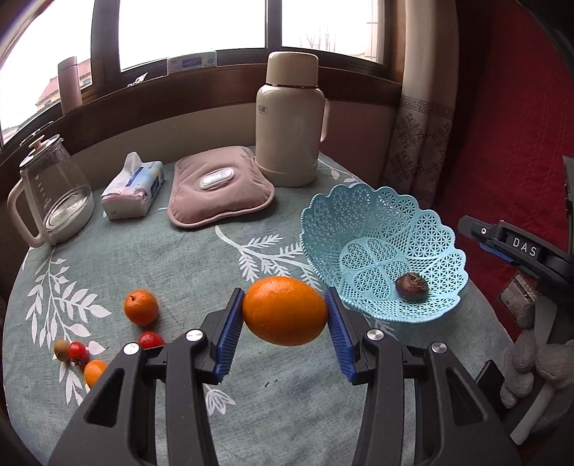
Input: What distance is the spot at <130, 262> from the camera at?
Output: 9.7 inches
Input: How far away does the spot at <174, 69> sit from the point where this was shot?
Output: 14.3 inches
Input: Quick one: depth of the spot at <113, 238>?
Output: 10.8 inches
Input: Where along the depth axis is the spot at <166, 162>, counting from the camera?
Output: 19.7 inches
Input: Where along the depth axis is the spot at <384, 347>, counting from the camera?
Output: 2.5 inches
